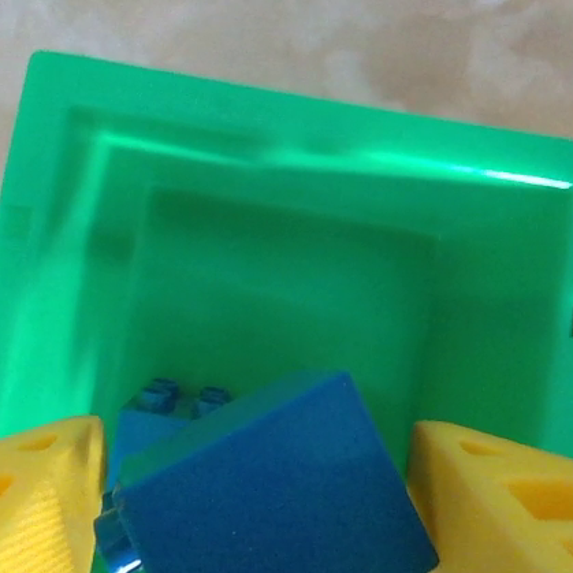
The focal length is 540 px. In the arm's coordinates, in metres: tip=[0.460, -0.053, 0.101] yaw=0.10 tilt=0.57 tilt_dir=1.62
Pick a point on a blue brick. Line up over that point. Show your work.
Blue brick: at (282, 482)
Spot straight below the gripper: (258, 446)
Offset right in the image: about 0.003 m
Offset up in the image: about -0.001 m
Image right, in the arm's axes = (cos(yaw), sin(yaw)) = (cos(0.10), sin(0.10)) = (0.995, 0.100)
Image up, in the arm's axes = (-sin(yaw), cos(yaw)) = (-0.100, 0.995)
Move = offset right * image right + offset up * image up = 0.003 * (0.995, 0.100) + (-0.001) * (-0.100, 0.995) = (0.003, -0.001) m
New position = tip + move = (0.460, -0.053) + (0.003, -0.001) = (0.463, -0.054) m
Length of the move = sqrt(0.003^2 + (-0.001)^2) = 0.003 m
Lined up before moving (within 0.02 m)? 0.003 < 0.02, so yes
